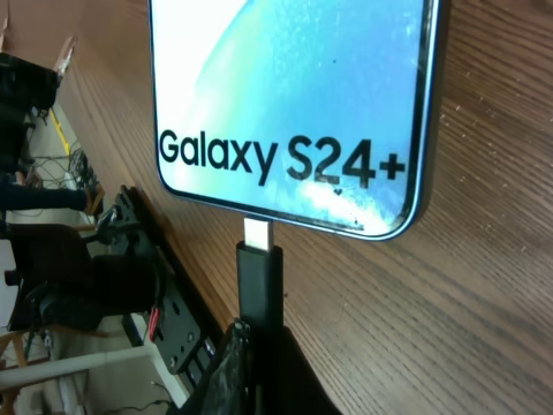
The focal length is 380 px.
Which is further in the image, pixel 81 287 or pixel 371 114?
pixel 81 287

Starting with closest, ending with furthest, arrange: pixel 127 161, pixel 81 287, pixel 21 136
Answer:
pixel 81 287 → pixel 127 161 → pixel 21 136

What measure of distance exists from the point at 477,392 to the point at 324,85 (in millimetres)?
240

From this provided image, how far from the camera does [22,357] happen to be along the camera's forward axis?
2528mm

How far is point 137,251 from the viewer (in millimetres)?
436

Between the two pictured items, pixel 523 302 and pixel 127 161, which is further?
pixel 127 161

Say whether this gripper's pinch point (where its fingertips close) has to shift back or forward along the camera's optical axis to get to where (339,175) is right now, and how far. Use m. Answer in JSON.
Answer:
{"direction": "back", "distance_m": 0.024}

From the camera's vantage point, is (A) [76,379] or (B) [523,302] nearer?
(B) [523,302]

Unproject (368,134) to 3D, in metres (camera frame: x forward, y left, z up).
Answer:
(0.067, -0.016, 0.013)

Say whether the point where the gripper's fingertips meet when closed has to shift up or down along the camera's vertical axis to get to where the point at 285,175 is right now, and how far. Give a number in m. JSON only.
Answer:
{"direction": "up", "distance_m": 0.041}

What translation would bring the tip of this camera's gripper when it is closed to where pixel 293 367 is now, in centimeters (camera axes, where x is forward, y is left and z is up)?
(-2.6, -0.5, 0.5)

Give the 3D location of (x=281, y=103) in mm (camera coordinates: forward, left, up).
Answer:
(77, -1, 21)

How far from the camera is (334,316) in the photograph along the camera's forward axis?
29.8 centimetres

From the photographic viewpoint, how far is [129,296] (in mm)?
356

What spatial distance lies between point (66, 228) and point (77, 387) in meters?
2.417

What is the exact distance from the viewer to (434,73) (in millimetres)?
61

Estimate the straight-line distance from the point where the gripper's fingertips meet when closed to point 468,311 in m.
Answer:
0.192

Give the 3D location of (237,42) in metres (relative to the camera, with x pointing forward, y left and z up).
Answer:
(0.081, 0.008, 0.036)

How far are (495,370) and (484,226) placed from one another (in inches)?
3.43

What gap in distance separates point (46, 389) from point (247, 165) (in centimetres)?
316.4

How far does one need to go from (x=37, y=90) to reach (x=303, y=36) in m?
3.912

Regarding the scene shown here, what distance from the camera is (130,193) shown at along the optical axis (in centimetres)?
49.7

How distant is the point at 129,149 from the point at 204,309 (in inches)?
10.97

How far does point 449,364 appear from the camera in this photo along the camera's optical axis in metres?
0.242

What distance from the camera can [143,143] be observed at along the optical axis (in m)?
0.511

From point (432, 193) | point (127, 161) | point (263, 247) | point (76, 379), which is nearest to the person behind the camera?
point (263, 247)

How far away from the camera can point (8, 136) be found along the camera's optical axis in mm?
3239
